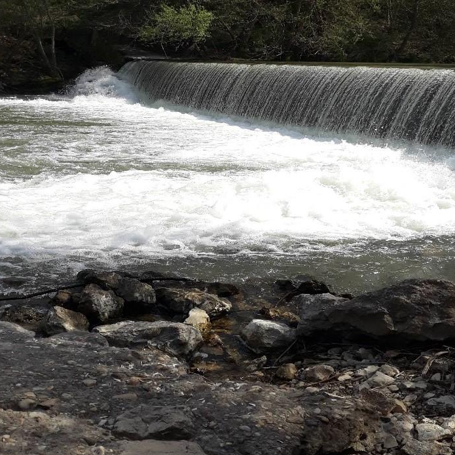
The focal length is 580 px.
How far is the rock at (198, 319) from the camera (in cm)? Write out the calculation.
Edges: (188, 313), (210, 326)
Physical span ≈ 17.1 cm
Apparent span = √((210 − 188)² + (326 − 313)²) = 26 px
Depth = focal length × physical span ÷ apparent span = 580 × 17.1 ÷ 26 = 381.5 cm
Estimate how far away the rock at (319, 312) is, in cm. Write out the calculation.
Edges: (292, 300), (349, 300)
Physical span ≈ 35.2 cm
Apparent span = 349 − 292 = 57 px
Depth = focal length × physical span ÷ apparent span = 580 × 35.2 ÷ 57 = 358.2 cm
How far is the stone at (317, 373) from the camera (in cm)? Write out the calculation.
Edges: (301, 375), (334, 371)
Physical span ≈ 18.3 cm
Apparent span = √((334 − 301)² + (375 − 371)²) = 33 px
Depth = focal length × physical span ÷ apparent span = 580 × 18.3 ÷ 33 = 321.6 cm
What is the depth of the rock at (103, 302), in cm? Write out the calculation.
Edges: (77, 304), (123, 304)
Physical span ≈ 32.3 cm
Apparent span = 123 − 77 = 46 px
Depth = focal length × physical span ÷ apparent span = 580 × 32.3 ÷ 46 = 407.3 cm
